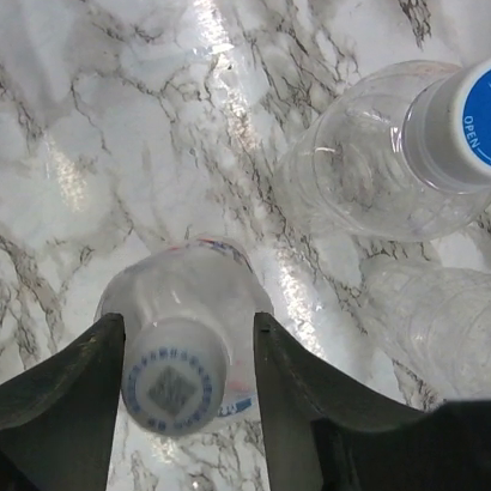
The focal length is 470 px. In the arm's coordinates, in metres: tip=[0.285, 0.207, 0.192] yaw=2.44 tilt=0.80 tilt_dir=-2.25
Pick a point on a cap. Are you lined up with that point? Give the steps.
Cap: pixel (489, 125)
Where the gripper would land if lowered vertically: (187, 324)
Error right in the image: about 0.072 m
Error up in the image: about 0.053 m
Image right, in the arm's axes = (cos(yaw), sin(yaw)) = (cos(2.44), sin(2.44)) = (-0.764, 0.645)
Image up, in the arm's axes = (-sin(yaw), cos(yaw)) = (-0.645, -0.764)
Move = error right * image right + error up * image up = 0.072 * (-0.764, 0.645) + 0.053 * (-0.645, -0.764) = (-0.089, 0.006) m
Target = tip + move = (0.285, 0.207) + (-0.089, 0.006) = (0.196, 0.213) m
Distance to move = sqrt((-0.089)^2 + 0.006^2) = 0.089 m
Lined up (within 0.02 m)? 0.089 >= 0.02, so no
